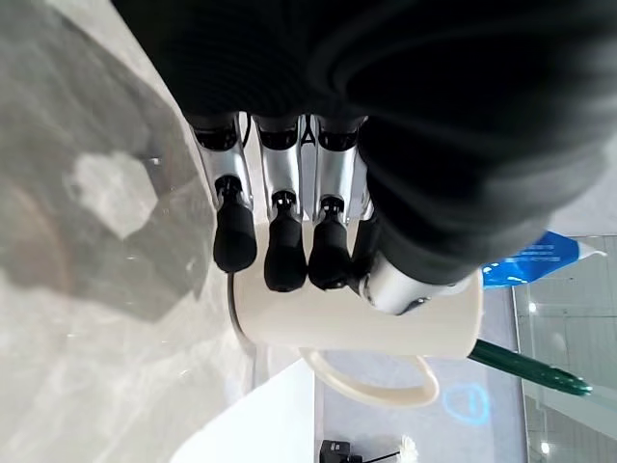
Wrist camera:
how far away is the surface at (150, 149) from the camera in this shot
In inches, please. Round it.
5 in
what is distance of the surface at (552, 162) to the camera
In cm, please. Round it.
5 cm
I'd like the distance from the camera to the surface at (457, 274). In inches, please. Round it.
3 in
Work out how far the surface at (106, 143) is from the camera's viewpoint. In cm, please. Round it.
11 cm
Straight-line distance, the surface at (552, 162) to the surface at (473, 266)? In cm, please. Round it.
3 cm
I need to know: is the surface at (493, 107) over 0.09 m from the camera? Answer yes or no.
No
